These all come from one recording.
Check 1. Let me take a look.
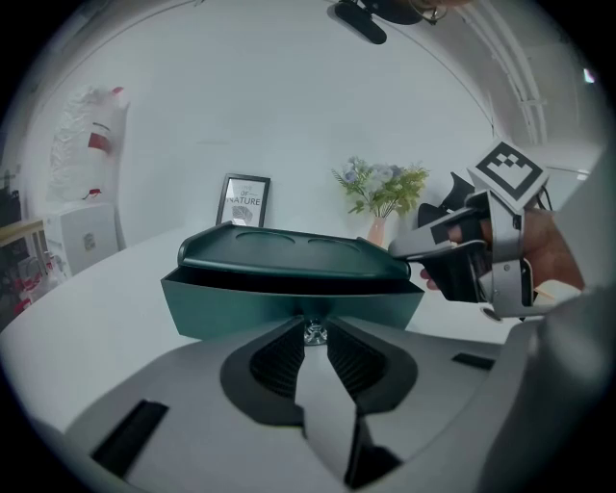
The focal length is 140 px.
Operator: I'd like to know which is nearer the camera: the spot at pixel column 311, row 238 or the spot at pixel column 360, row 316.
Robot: Pretty sure it's the spot at pixel column 360, row 316.
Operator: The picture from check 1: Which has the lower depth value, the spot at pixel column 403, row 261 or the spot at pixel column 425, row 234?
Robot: Pretty sure it's the spot at pixel column 425, row 234.
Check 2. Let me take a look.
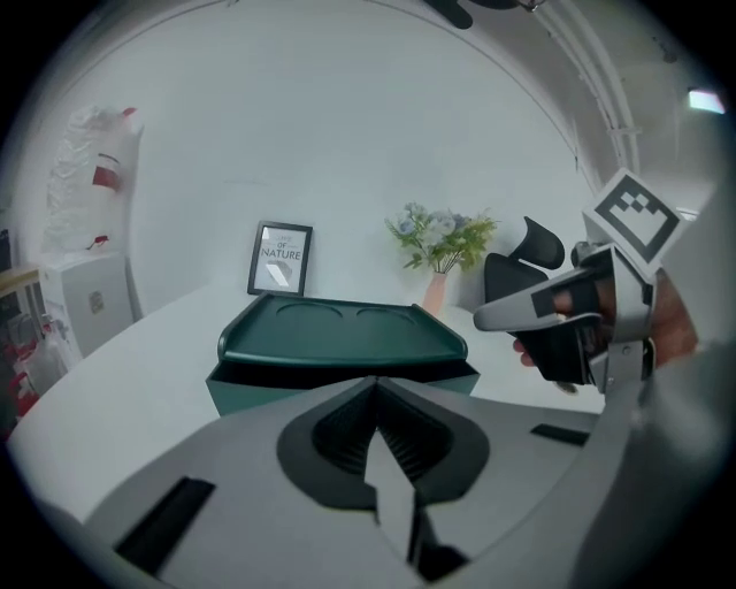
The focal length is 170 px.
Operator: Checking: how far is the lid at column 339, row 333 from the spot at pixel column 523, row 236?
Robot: Roughly 39.8 inches in a straight line.
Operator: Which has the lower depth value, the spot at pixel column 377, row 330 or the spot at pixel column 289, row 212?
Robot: It looks like the spot at pixel column 377, row 330 is nearer.
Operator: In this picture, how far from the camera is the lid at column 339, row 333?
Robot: Looks like 7.2 inches.
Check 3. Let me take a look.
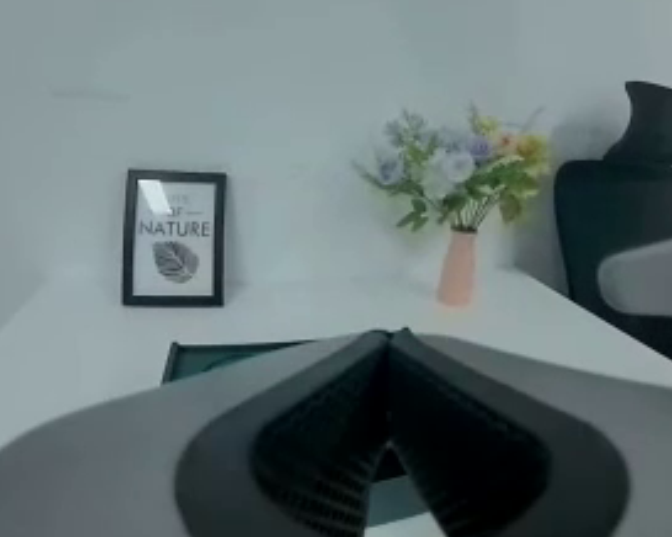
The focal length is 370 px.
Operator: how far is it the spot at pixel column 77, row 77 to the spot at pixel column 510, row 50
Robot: That's roughly 30.3 inches.
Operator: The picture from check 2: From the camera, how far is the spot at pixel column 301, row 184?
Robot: 16.9 inches from the camera.
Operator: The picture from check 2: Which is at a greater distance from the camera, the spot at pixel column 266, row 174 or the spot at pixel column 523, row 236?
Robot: It's the spot at pixel column 523, row 236.
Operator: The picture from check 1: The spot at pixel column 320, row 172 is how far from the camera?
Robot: That's 19.2 inches.
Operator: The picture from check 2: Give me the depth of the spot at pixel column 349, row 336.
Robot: 7.1 inches.
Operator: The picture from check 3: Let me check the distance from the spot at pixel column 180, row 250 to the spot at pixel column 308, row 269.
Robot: Roughly 8.6 inches in a straight line.
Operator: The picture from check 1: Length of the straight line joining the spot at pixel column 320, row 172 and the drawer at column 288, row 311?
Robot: Approximately 19.4 inches.
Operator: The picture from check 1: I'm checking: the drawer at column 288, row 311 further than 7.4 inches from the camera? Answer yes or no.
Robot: no
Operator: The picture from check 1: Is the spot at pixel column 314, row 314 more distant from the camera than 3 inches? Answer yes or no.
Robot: yes
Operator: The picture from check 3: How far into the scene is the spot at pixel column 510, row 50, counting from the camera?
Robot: Maybe 22.8 inches.
